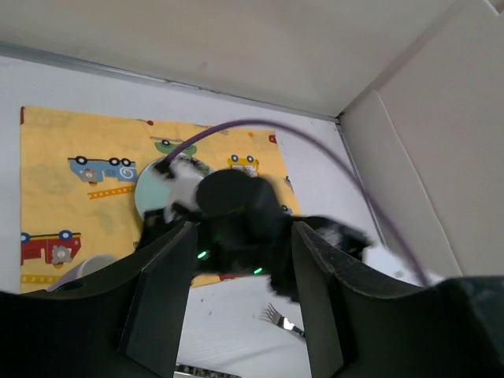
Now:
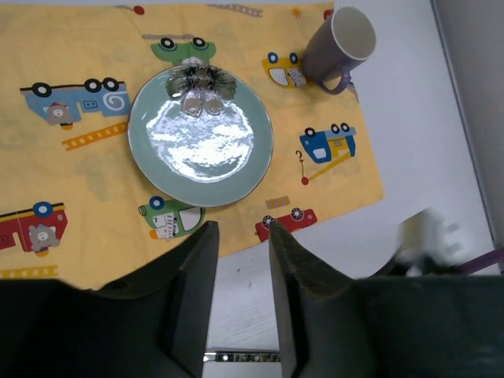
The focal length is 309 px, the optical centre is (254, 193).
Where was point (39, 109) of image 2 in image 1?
[77, 171]
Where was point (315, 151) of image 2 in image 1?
hidden
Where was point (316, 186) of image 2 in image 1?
hidden
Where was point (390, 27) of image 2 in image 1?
[314, 149]
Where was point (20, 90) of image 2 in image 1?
[68, 158]
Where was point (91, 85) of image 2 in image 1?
[113, 161]
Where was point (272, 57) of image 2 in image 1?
[234, 158]
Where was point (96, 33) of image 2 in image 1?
[121, 132]
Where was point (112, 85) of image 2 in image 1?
[126, 163]
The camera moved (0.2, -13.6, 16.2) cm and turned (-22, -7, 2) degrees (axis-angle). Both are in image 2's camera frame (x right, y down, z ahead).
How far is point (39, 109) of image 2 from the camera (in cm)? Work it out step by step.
Same point in image 1: (77, 171)
Lens distortion: small
Corrected for the turn = (77, 171) rotated by (22, 7, -2) degrees = (107, 54)
Parallax in x = 107 - 39 = 68 px
Pixels from centre = 107 - 254 = -147 px
Depth = (focal length * move right - pixels from centre * move ahead) / parallax = (309 * 0.2 - (-147) * 16.2) / 68 = (61.8 - (-2381.4)) / 68 = 2443.2 / 68 = 35.9 cm
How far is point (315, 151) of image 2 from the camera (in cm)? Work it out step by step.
Same point in image 1: hidden, so can't triangulate
Depth by eye ~ 50.0 cm
